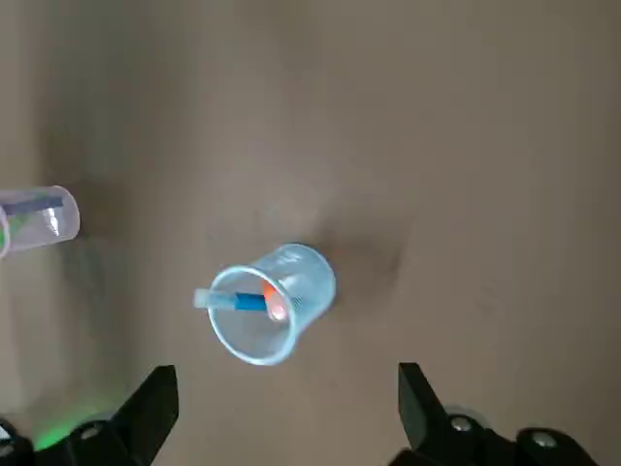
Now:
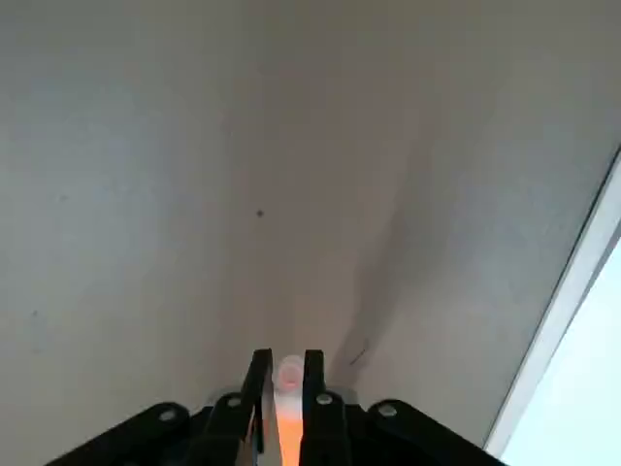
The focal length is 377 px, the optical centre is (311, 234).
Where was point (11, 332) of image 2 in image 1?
[473, 290]
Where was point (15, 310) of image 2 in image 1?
[483, 274]
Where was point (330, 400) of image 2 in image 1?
on the gripper
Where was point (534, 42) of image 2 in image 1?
out of view
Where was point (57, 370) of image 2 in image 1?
[499, 323]
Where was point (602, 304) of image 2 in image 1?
out of view
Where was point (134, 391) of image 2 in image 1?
[564, 347]
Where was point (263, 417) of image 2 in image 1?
on the gripper
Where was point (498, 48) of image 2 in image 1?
out of view
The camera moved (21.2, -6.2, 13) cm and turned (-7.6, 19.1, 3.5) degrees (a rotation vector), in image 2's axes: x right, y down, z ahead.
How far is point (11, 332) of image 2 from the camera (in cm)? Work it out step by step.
Same point in image 1: (473, 290)
Lens distortion: small
With the camera's turn undone = (473, 290) rotated by (7.6, -19.1, -3.5) degrees = (339, 231)
Shift in x = 339 - 11 = 328 px
Pixels from centre = 339 - 311 = 28 px
Depth = (focal length * move right - pixels from centre * move ahead) / shift = (377 * 21.2 - 28 * 13) / 328 = (7992.4 - 364) / 328 = 7628.4 / 328 = 23.3 cm
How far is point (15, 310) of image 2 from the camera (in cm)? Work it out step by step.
Same point in image 1: (483, 274)
Lens distortion: small
With the camera's turn undone = (483, 274) rotated by (7.6, -19.1, -3.5) degrees = (347, 216)
Shift in x = 347 - 15 = 332 px
Pixels from centre = 347 - 311 = 36 px
Depth = (focal length * move right - pixels from centre * move ahead) / shift = (377 * 21.2 - 36 * 13) / 332 = (7992.4 - 468) / 332 = 7524.4 / 332 = 22.7 cm
